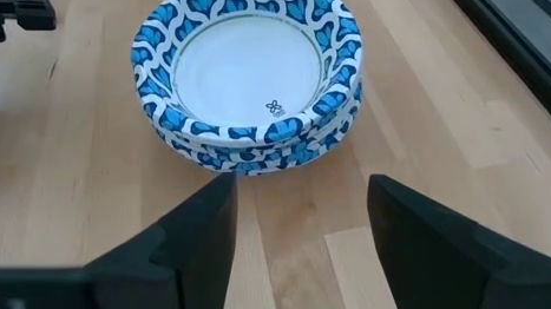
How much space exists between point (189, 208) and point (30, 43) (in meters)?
0.467

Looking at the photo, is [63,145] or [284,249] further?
[63,145]

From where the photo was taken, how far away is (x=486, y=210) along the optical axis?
31.6 cm

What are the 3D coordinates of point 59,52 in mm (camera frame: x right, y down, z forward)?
(-248, -117, 427)

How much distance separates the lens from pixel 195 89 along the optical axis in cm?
33.0

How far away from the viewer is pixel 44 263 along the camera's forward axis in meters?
0.291

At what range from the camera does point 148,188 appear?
1.077ft

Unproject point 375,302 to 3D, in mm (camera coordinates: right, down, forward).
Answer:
(70, 104, 277)

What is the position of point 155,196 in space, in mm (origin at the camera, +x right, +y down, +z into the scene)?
(-102, 35, 324)

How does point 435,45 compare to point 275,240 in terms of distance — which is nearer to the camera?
point 275,240

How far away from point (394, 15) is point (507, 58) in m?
0.131

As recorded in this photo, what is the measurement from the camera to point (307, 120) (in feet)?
0.846

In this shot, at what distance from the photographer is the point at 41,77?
1.326 feet

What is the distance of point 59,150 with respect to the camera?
350mm

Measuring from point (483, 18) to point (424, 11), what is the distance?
65 mm

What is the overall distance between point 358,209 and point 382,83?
0.147 metres

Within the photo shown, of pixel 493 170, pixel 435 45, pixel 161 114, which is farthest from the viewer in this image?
pixel 435 45

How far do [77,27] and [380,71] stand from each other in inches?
14.18

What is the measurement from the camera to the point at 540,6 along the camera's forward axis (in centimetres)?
186.0

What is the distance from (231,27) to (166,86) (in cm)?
8.7

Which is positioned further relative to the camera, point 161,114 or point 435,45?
point 435,45

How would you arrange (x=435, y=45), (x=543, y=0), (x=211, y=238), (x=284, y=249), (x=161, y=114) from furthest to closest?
(x=543, y=0), (x=435, y=45), (x=284, y=249), (x=161, y=114), (x=211, y=238)

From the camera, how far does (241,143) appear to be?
25.5 centimetres
